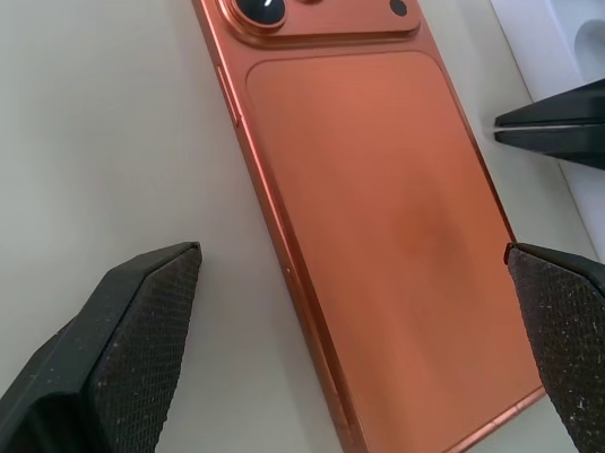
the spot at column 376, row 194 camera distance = 11 cm.
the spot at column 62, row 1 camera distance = 10 cm.
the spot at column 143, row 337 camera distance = 7 cm.
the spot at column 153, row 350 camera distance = 7 cm.
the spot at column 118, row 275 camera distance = 8 cm.
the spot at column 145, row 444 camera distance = 7 cm.
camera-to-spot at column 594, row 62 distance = 19 cm.
